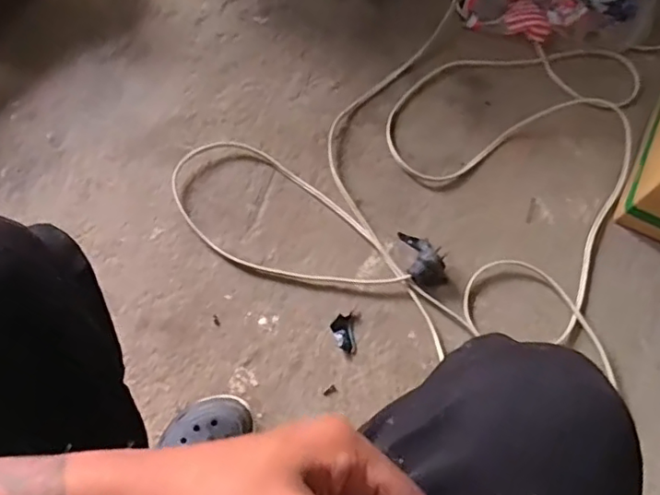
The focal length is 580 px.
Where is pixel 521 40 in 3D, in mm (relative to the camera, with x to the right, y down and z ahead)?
(286, -311, 878)

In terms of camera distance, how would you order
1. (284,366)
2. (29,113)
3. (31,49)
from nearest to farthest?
1. (284,366)
2. (29,113)
3. (31,49)

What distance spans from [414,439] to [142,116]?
649 millimetres

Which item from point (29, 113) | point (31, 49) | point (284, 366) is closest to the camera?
point (284, 366)

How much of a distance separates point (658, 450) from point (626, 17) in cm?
60.7

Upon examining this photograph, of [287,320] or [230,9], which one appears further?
[230,9]

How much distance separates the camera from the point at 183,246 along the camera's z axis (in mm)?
748

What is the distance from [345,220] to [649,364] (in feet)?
1.370

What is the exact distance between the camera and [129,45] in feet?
2.819

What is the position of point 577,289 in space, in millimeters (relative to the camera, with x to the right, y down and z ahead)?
(315, 54, 747)

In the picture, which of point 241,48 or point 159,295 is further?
point 241,48

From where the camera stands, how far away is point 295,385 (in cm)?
69.3

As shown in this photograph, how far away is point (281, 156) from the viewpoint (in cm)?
79.9

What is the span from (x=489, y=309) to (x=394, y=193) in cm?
19.7

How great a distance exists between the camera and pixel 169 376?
0.686 metres

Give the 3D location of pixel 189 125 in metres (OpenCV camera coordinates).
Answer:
(-0.195, -0.168, 0.802)

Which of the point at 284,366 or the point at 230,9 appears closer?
the point at 284,366

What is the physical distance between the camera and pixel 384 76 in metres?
0.872

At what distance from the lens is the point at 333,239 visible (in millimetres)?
757

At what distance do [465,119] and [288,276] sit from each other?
1.126ft

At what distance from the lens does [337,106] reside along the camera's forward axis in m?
0.837

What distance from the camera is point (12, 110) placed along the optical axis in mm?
784

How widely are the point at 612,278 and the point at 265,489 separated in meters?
0.678
